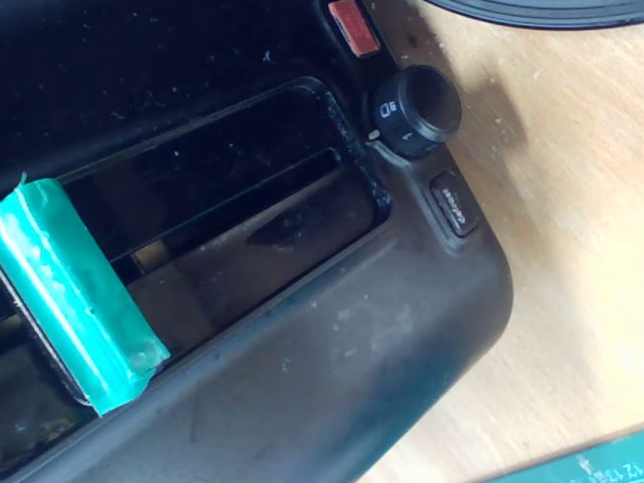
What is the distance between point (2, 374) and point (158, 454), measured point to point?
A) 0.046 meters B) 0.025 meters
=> A
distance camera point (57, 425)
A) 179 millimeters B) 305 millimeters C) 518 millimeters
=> A
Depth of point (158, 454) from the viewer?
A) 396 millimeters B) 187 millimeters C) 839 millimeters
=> B
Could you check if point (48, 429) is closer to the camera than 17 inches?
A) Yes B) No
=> A
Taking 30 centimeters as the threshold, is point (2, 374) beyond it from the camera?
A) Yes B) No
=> B
